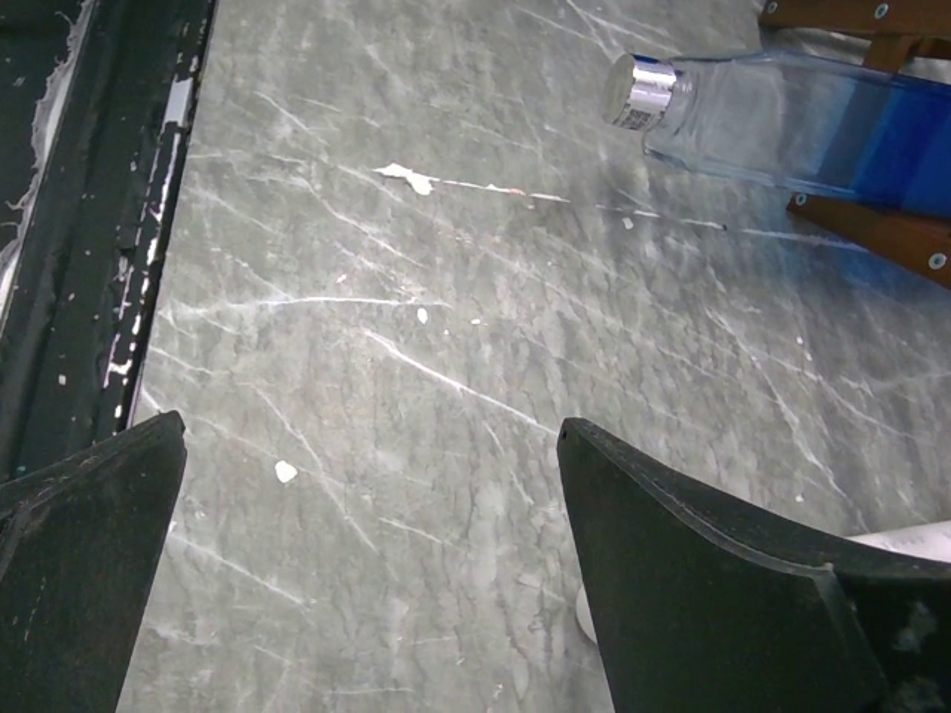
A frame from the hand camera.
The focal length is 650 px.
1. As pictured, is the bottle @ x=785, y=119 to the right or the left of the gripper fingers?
right
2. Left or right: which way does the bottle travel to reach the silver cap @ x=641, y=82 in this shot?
left
